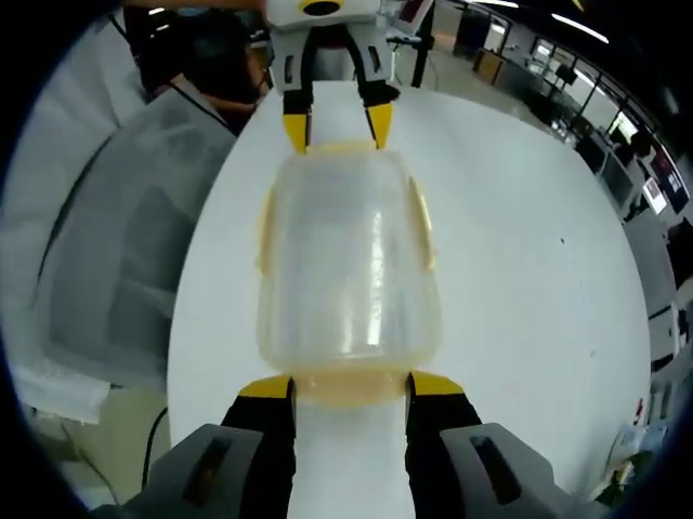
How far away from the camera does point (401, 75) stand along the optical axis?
0.71 meters

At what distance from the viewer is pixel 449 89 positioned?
2.03 m

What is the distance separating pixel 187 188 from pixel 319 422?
0.35 m

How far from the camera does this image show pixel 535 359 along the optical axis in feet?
0.66

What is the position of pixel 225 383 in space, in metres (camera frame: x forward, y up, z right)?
(0.185, -0.119, -0.125)

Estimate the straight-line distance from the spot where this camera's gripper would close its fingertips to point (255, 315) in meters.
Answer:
0.14

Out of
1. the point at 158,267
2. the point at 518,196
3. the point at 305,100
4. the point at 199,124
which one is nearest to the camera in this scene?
the point at 305,100

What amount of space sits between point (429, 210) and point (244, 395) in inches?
11.12

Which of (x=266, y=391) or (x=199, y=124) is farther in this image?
(x=199, y=124)

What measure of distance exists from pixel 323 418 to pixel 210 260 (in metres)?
0.22

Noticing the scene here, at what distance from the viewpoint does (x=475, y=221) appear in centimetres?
28.1

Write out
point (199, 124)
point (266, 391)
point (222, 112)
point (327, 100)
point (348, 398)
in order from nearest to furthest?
1. point (266, 391)
2. point (348, 398)
3. point (199, 124)
4. point (327, 100)
5. point (222, 112)

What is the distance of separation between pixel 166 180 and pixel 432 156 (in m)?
0.42

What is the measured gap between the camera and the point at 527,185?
334mm

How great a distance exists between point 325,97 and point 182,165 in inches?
13.49

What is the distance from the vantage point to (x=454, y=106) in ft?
1.48

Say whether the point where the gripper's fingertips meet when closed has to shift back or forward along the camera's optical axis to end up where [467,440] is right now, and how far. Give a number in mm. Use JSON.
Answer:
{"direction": "back", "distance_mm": 80}

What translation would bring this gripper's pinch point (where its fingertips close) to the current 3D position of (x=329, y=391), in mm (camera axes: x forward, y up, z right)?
(-18, -12, -22)

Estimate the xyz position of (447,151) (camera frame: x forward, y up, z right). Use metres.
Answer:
(0.345, 0.202, 0.173)

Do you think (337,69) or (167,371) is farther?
(337,69)

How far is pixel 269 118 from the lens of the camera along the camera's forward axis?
1.226 feet

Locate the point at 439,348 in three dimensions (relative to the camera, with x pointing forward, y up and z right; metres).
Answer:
(0.210, -0.085, 0.090)

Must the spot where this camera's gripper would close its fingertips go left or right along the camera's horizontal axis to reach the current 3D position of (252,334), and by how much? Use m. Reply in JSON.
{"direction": "left", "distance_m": 0.109}

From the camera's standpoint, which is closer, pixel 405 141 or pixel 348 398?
pixel 348 398

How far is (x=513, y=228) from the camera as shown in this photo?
28.1 cm

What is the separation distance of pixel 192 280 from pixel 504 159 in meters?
0.58

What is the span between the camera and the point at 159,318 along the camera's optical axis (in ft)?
0.68
